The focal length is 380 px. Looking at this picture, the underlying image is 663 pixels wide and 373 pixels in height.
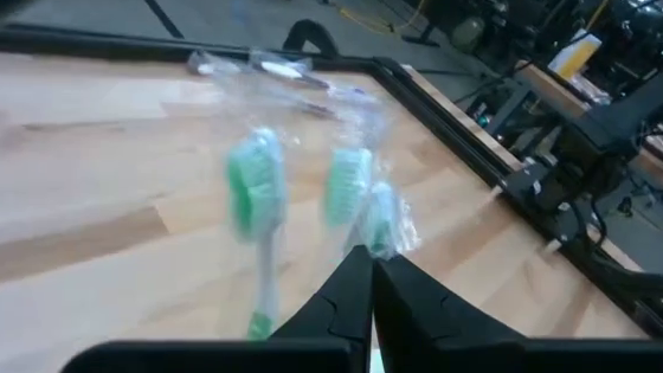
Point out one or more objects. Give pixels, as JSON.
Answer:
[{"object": "wrapped toothbrush", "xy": [379, 223]}]

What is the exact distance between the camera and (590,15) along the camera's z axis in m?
3.763

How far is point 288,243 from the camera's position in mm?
321

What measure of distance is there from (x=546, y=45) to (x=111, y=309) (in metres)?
4.679

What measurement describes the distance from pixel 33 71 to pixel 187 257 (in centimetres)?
22.2

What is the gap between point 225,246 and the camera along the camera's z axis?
29.2 cm

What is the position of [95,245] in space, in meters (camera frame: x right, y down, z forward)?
(-0.152, 0.038, 0.247)

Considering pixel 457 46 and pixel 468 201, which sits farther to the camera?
pixel 457 46

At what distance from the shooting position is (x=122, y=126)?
33.3 cm

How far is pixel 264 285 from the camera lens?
0.281 meters

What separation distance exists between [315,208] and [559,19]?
15.004 feet

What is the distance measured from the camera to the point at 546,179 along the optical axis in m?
0.539

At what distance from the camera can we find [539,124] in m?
2.624

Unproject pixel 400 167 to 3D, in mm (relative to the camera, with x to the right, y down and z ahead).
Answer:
(90, -25, 501)

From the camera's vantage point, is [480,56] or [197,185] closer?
[197,185]

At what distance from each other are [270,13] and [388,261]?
3434 mm

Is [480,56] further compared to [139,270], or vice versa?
[480,56]

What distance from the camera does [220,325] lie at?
0.247 m
